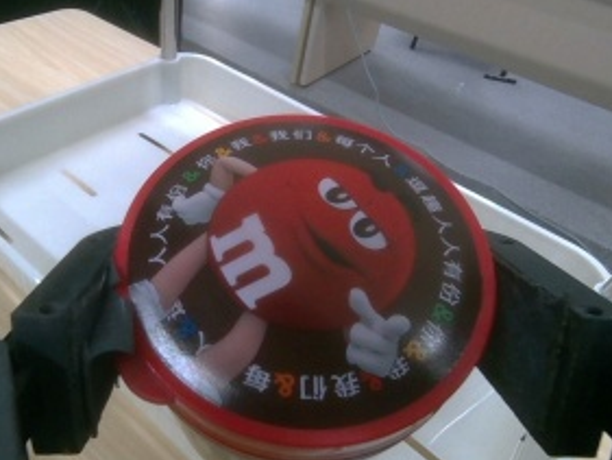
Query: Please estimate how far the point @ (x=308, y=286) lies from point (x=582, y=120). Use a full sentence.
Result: The straight-line distance between the point @ (x=308, y=286) and point (x=582, y=120) is 2.241 m.
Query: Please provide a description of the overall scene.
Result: A robotic gripper with two dark jaws holds a round container whose red-rimmed lid bears a red cartoon candy character and Chinese text. Behind it, a white plastic tray rests on a light wooden surface. A grey floor is visible in the background.
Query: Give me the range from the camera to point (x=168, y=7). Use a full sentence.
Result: Measured from the camera, point (x=168, y=7) is 0.314 m away.
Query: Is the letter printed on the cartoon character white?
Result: Yes, the letter printed on the cartoon character is white.
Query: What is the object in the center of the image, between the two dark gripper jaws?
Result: A round candy container
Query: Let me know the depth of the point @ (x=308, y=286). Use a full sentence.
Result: The distance from the camera to the point @ (x=308, y=286) is 0.079 m.
